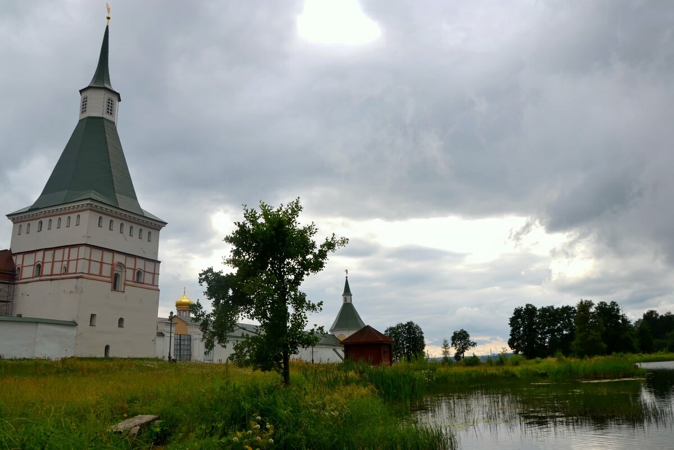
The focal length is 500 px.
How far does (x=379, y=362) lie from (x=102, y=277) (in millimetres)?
24166

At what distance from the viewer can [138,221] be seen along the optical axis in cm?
4619

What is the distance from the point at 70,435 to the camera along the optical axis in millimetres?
7355

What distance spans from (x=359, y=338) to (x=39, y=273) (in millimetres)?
27872

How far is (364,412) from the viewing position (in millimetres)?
11961

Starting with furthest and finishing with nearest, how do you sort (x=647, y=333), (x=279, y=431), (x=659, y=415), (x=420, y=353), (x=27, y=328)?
(x=647, y=333) → (x=27, y=328) → (x=420, y=353) → (x=659, y=415) → (x=279, y=431)

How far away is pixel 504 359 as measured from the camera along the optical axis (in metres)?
39.7

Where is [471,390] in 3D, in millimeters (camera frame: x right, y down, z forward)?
(6622, 8116, 24562)

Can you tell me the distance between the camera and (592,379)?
92.1 ft

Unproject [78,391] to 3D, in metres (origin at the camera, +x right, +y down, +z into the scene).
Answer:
(-6.92, 4.44, 13.34)

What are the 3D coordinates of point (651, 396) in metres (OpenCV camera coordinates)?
(11.32, 6.17, 17.94)

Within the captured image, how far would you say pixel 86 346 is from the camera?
39.5 metres

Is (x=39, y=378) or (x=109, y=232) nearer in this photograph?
(x=39, y=378)

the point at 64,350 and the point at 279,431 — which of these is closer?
the point at 279,431

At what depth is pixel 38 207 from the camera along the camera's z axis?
143 ft

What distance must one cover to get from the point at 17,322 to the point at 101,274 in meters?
7.86

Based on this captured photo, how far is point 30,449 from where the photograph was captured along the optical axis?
669 cm

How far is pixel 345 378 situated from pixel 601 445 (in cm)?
968

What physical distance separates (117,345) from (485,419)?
36.3m

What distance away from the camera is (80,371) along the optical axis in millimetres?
25125

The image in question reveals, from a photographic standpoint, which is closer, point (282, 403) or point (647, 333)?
point (282, 403)

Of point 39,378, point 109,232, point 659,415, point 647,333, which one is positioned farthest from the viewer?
point 647,333

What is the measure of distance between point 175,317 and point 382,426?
2325 inches
